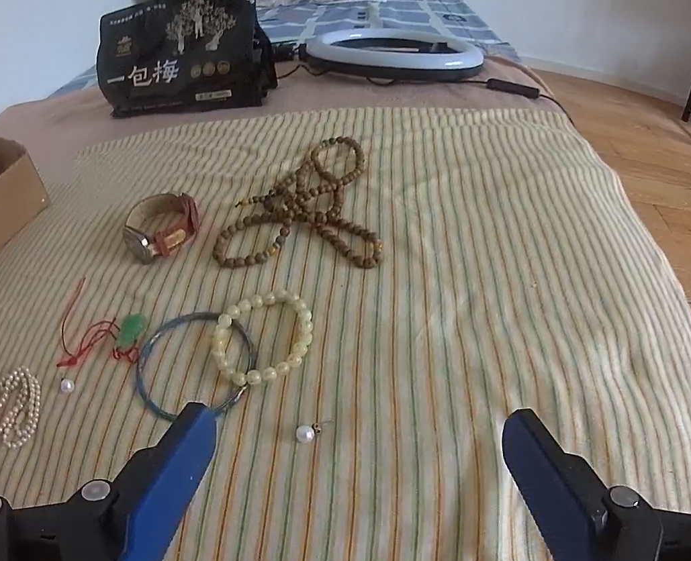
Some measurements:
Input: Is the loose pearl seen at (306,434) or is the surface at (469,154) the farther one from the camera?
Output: the surface at (469,154)
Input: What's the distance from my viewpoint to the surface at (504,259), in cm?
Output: 25.7 centimeters
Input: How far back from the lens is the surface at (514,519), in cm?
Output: 15.0 centimeters
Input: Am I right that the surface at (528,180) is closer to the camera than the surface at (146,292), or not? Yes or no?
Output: no
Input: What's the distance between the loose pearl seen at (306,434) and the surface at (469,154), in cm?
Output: 27.0 centimeters
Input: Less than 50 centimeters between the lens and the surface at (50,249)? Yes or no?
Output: yes
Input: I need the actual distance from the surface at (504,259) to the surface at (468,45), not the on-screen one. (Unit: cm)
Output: 43.7 centimeters
